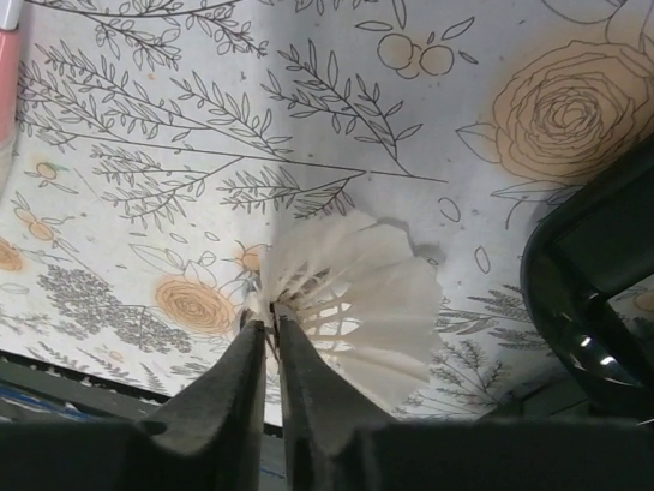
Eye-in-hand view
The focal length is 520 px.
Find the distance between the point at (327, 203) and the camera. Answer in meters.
0.176 meters
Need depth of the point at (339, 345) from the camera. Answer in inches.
6.4 inches
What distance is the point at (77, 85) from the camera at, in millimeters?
161 millimeters
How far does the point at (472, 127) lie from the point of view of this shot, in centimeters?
14.7 centimeters
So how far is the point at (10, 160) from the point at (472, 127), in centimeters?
16.0 centimeters
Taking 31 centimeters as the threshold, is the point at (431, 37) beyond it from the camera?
No
